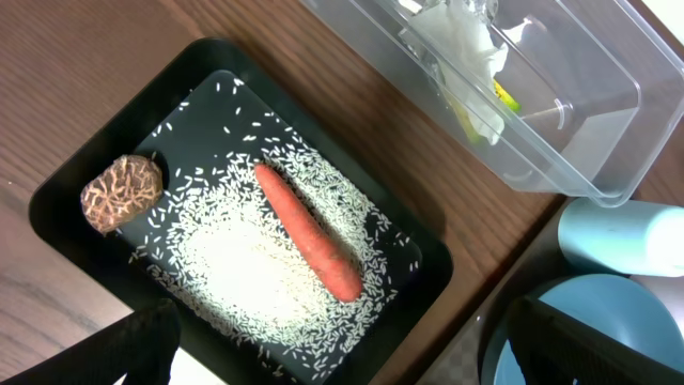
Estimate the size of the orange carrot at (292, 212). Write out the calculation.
Real size ≈ 13.5 cm
Edges: (257, 165), (356, 298)
Size in the image = √((356 - 257)² + (298 - 165)²) = 166 px
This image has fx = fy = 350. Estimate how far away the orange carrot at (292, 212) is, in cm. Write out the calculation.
Distance from the camera = focal length × real size / size in the image = 350 × 13.5 / 166 = 28.5 cm
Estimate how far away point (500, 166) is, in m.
0.315
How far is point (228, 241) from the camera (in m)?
0.288
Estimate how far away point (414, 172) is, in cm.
32.4
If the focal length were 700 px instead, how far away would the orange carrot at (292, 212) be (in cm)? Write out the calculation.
Distance from the camera = focal length × real size / size in the image = 700 × 13.5 / 166 = 56.9 cm
